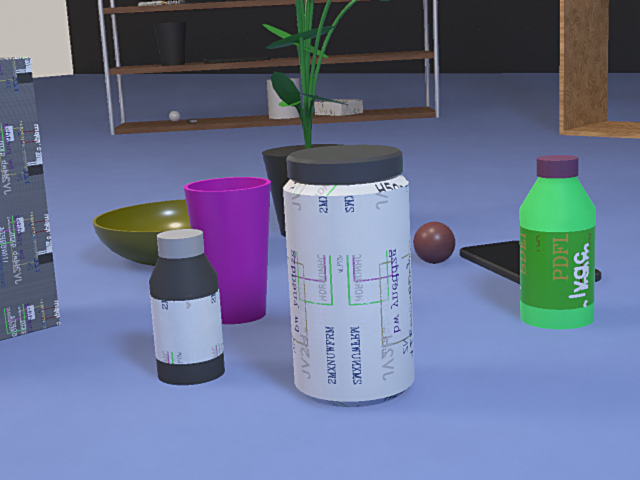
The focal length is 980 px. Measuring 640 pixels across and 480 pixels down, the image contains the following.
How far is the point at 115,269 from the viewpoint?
3.169ft

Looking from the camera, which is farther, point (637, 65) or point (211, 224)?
point (637, 65)

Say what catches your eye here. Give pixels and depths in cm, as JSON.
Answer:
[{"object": "ball", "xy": [434, 242], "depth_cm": 90.2}, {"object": "cup", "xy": [234, 240], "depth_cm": 74.7}]

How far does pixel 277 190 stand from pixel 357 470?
0.577 metres

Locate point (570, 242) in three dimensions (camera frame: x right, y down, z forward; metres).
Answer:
(0.180, 0.002, 0.701)

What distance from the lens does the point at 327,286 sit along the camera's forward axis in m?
0.572

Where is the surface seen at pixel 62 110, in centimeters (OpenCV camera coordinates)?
(-80.5, -40.5, 304.7)

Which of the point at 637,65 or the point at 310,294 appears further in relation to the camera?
the point at 637,65

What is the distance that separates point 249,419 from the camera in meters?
0.581

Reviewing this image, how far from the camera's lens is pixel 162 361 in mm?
645

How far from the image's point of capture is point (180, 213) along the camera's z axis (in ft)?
3.504

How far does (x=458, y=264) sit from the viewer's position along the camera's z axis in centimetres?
91.7

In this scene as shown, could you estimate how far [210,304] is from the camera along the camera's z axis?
63.9cm

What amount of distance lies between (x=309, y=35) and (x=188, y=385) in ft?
1.668

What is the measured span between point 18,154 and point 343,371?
329 millimetres

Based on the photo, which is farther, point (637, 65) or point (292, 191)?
point (637, 65)

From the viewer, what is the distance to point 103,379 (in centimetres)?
66.1

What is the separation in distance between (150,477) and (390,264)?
0.182 meters
